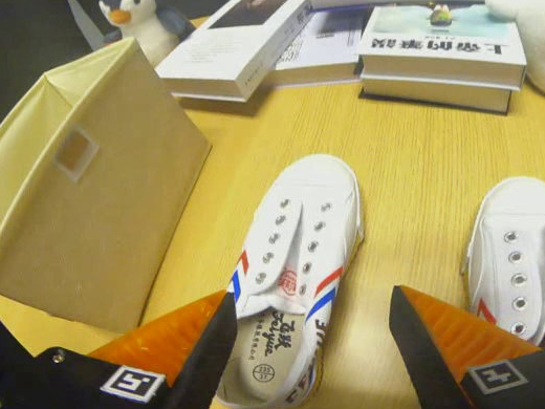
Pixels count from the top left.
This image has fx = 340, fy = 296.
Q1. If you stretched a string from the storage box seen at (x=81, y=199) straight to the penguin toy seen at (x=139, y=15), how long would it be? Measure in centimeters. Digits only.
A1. 36.2

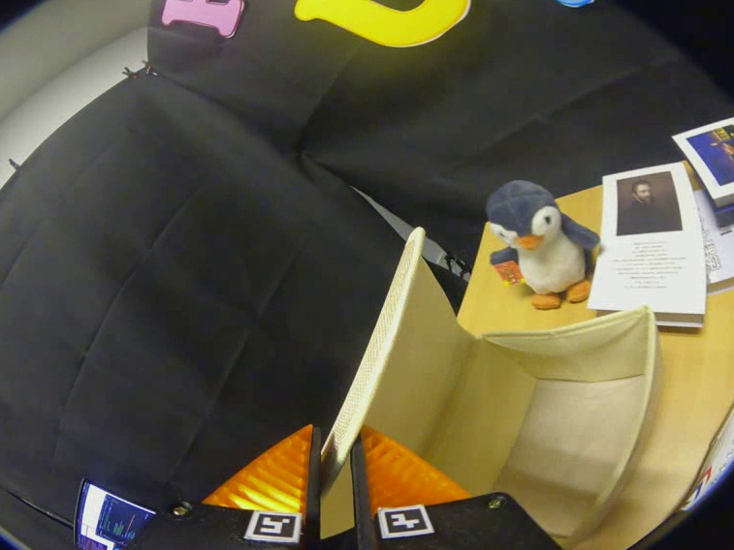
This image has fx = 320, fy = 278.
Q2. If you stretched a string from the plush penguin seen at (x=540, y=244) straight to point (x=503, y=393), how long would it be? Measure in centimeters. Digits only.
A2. 22.6

